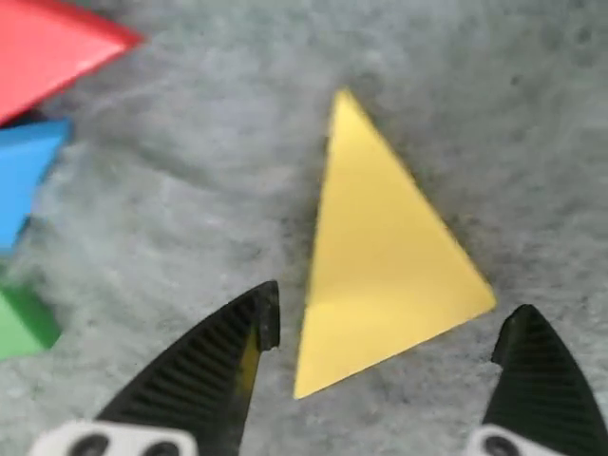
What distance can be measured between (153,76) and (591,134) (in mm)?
101

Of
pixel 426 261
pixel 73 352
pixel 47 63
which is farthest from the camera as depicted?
pixel 73 352

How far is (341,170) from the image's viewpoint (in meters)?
0.101

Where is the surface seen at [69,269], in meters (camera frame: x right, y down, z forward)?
(-0.073, 0.012, 0.130)

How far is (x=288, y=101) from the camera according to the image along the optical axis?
0.323ft

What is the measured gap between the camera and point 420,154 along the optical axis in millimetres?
103

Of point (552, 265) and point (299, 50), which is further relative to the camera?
point (552, 265)

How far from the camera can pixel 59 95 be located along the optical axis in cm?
10.2

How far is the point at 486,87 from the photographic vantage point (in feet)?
0.310

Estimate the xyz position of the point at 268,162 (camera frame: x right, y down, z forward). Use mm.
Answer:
(-11, -16, 106)

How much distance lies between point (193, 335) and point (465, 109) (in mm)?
81

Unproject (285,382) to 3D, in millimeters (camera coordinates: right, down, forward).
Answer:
(-10, 54, 150)

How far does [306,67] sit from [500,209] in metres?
0.060

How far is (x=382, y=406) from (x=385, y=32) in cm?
12.2

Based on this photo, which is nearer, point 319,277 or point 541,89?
point 541,89

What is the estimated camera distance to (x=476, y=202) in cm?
10.9

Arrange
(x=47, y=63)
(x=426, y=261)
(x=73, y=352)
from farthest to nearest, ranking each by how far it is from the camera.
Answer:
1. (x=73, y=352)
2. (x=426, y=261)
3. (x=47, y=63)

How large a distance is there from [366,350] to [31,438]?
0.503 ft

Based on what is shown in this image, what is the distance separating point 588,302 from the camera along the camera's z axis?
123 millimetres

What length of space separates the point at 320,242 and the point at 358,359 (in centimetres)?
4.2

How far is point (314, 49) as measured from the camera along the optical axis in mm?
93

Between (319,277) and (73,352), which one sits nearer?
(319,277)

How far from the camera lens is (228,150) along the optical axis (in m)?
0.106
